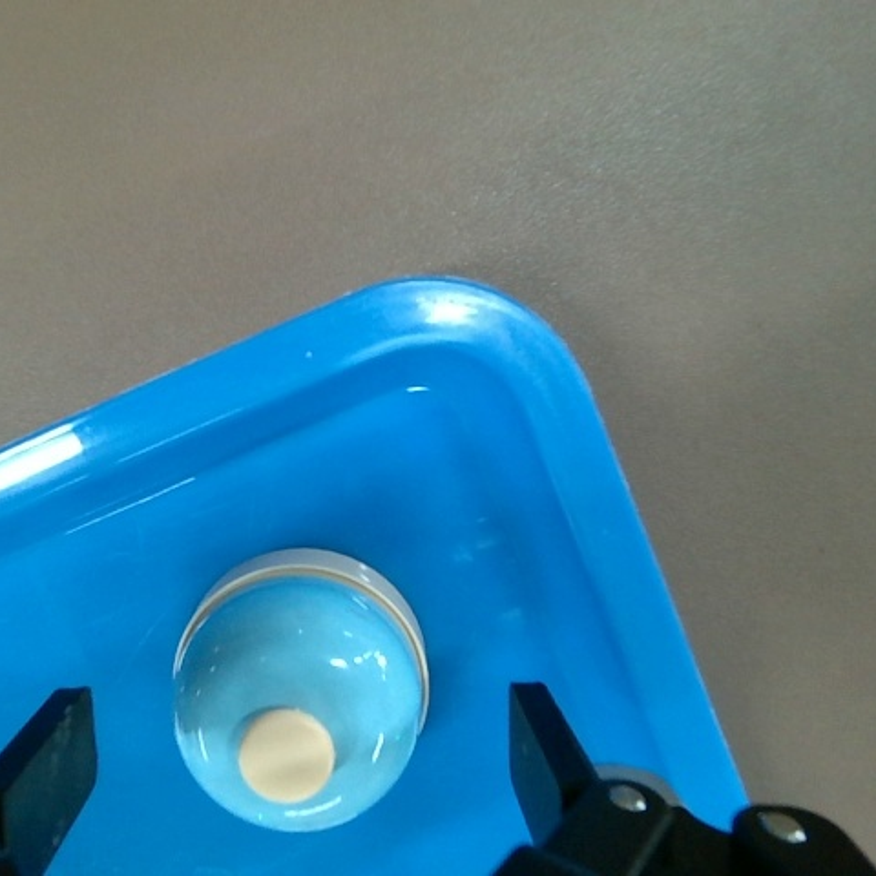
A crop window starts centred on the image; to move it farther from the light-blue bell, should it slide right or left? Right
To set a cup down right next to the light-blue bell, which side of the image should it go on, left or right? Left
